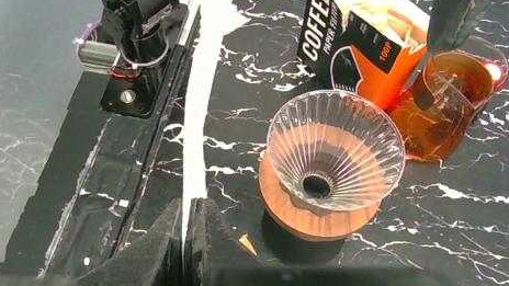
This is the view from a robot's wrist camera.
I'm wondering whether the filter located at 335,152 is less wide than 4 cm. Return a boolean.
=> False
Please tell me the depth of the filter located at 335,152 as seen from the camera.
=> It's about 35.8 cm away.
